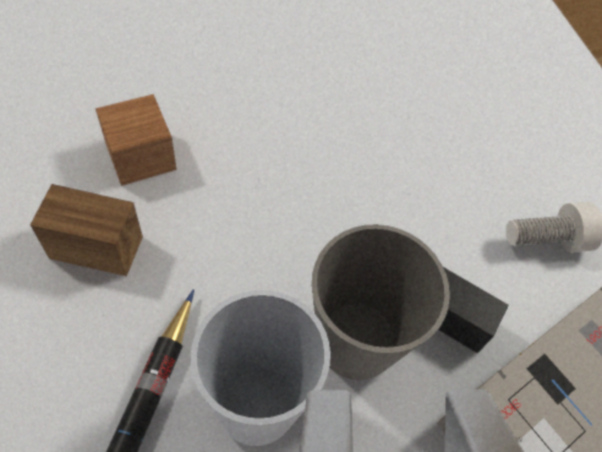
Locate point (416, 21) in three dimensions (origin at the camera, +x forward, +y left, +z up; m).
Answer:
(0.602, -0.112, 0.197)

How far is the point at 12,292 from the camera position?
17.20 inches

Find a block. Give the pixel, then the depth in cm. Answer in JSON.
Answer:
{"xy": [471, 314], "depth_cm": 41.6}

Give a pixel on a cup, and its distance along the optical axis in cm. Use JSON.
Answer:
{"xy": [260, 363], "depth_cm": 40.8}

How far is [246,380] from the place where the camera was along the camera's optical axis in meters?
0.414

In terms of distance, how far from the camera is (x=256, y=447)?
0.398 meters

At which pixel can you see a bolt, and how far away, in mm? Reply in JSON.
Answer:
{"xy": [565, 228], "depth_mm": 464}

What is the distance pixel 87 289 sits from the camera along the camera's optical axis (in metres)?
0.441

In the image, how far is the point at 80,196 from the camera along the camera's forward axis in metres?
0.423

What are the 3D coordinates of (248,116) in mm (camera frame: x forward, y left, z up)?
(527, 42, 90)

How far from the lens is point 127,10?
22.70 inches

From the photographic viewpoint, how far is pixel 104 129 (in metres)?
0.457

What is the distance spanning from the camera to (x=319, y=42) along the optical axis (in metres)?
0.577

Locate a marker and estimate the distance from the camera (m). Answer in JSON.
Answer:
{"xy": [144, 401], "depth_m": 0.391}
